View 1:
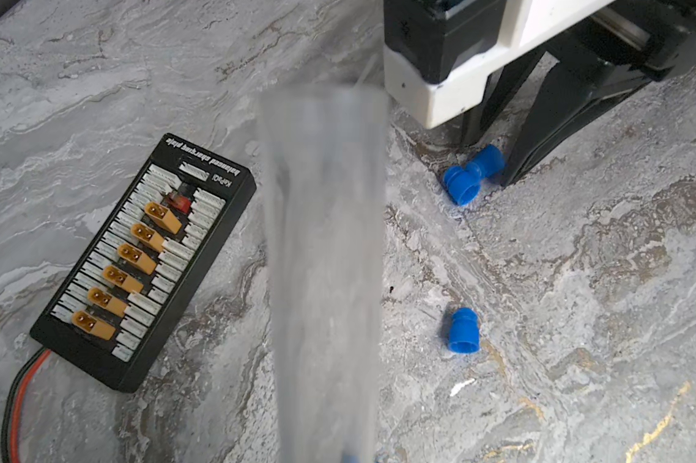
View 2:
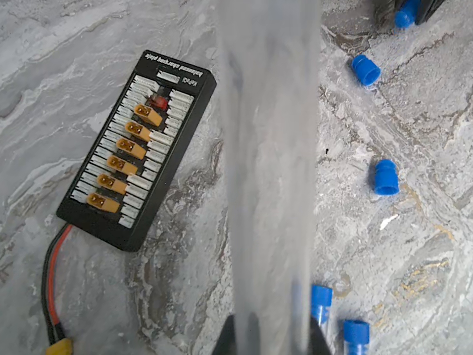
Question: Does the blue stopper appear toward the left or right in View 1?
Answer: Right.

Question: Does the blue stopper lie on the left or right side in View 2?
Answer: Right.

